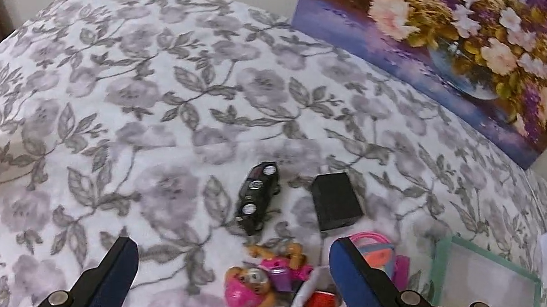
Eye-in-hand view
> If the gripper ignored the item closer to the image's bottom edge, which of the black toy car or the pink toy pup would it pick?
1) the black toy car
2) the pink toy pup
1)
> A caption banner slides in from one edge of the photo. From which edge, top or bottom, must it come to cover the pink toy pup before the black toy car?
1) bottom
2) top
1)
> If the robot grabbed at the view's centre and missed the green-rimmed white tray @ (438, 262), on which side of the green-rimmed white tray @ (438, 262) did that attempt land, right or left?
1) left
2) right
1)
